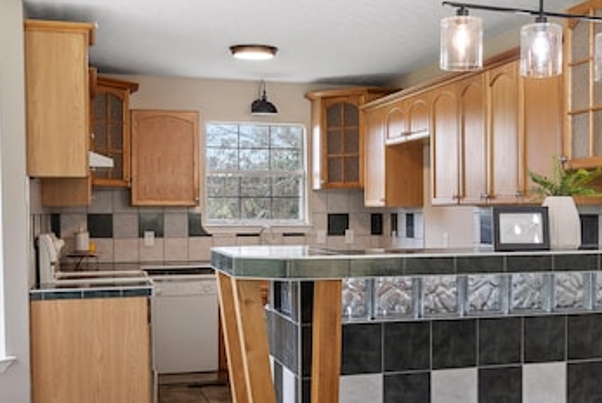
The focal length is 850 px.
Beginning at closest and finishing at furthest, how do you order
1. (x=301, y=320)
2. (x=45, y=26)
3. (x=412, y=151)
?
1. (x=301, y=320)
2. (x=45, y=26)
3. (x=412, y=151)

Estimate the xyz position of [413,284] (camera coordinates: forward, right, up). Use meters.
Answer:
(3.15, 0.42, -0.31)

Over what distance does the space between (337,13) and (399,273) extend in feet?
7.33

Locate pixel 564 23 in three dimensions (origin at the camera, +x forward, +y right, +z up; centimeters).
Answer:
(409, 129, 87)

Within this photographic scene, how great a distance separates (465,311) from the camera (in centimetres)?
320

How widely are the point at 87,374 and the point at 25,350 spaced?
1.12 feet

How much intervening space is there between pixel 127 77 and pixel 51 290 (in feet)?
9.29

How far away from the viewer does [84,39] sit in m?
4.66

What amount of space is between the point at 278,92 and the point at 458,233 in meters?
2.16

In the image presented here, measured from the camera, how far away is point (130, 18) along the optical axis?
499 centimetres

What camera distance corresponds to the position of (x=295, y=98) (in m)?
7.30

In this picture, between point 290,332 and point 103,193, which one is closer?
point 290,332

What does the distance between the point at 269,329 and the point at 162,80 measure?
12.9 feet

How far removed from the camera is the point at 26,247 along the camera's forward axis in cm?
450

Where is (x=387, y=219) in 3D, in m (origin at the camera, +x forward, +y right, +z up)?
(7.41, 0.77, -0.16)

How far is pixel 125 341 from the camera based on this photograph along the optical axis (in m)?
4.61

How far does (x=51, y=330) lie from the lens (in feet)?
14.9

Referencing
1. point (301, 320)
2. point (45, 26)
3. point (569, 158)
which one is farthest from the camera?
point (45, 26)

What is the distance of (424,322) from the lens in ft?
10.4

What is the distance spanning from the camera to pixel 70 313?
457 centimetres

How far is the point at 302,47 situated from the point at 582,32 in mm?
2337

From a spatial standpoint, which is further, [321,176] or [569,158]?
[321,176]

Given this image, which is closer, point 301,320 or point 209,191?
point 301,320
